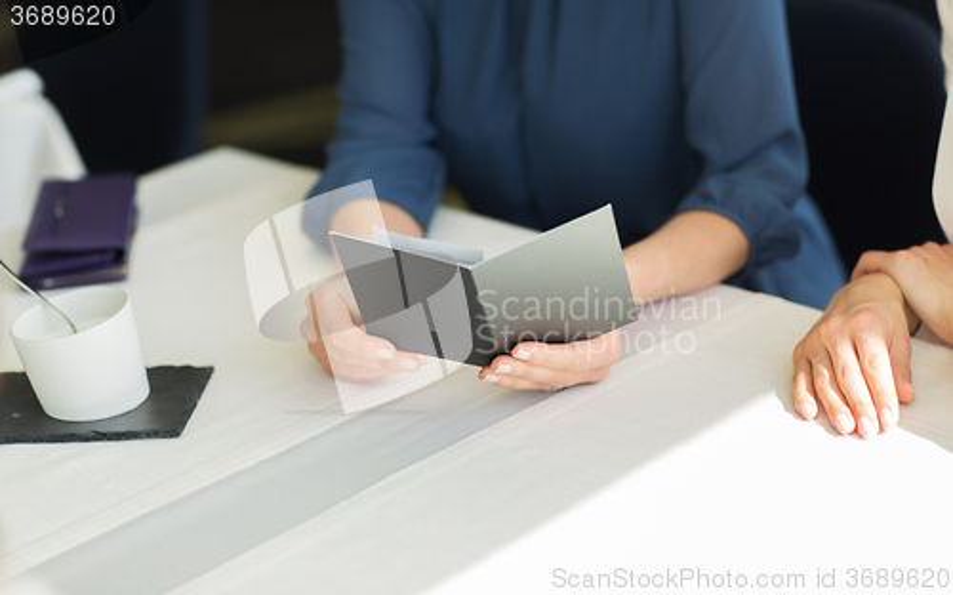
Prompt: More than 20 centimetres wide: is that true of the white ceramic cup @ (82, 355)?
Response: No

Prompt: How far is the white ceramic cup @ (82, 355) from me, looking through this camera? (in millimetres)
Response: About 821 millimetres

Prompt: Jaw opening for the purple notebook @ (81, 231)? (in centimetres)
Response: About 9.8 centimetres

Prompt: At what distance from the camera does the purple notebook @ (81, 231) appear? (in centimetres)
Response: About 109.0 centimetres

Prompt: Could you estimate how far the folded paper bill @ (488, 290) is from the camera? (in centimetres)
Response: About 78.1 centimetres

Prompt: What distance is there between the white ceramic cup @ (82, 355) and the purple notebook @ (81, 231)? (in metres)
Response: About 0.296 metres

